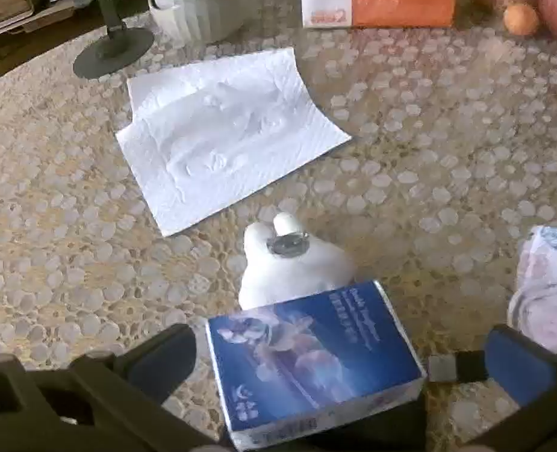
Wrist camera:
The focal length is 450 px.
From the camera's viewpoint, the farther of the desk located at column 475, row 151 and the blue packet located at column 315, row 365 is the desk.
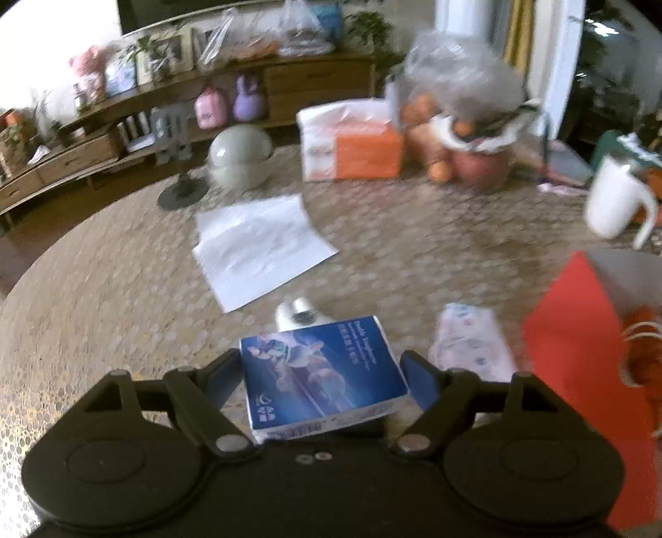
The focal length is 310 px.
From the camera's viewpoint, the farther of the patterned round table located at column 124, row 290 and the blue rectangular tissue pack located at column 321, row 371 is the patterned round table.
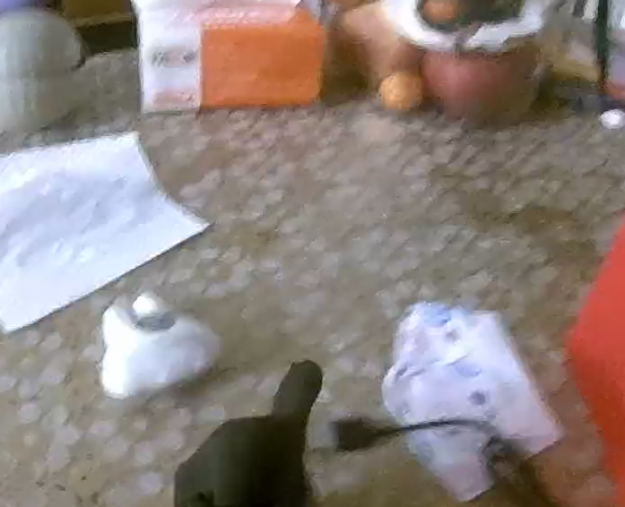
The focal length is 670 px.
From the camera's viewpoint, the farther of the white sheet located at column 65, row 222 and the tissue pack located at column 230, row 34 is the tissue pack.
